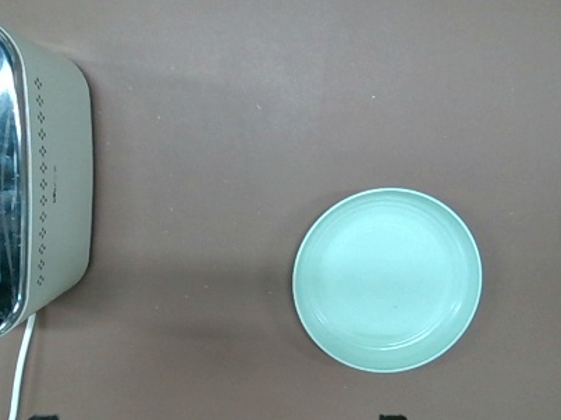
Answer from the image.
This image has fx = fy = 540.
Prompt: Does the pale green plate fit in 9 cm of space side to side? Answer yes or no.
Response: no

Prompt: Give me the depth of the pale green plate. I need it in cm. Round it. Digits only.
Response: 58

